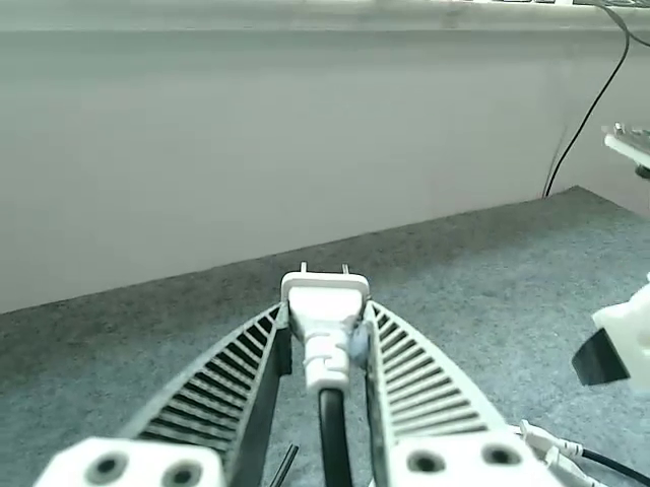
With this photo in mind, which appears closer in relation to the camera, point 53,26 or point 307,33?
point 53,26

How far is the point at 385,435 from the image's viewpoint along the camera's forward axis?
0.082m

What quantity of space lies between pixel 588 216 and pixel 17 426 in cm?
70.3

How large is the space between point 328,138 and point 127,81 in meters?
0.215

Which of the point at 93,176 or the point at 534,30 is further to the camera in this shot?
the point at 534,30

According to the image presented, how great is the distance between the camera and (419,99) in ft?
1.828

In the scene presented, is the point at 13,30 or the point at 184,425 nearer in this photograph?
the point at 184,425

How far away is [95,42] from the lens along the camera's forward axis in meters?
0.379

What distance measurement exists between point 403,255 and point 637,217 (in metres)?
0.372

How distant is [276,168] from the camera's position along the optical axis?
0.510 m

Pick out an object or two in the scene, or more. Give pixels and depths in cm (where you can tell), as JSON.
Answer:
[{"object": "pale wall", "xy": [305, 133], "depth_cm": 50.8}, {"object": "white two-prong plug", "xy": [326, 305]}]

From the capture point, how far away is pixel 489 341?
40.5 centimetres

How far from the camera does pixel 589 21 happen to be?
2.041 ft

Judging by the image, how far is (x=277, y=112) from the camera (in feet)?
1.582

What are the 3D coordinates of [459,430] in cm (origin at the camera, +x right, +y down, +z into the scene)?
(2.4, 3.3, 8.1)

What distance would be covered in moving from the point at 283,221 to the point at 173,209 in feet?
0.419

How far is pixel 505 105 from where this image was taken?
0.623 m

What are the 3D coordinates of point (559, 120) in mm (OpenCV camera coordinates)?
(346, -184, 682)
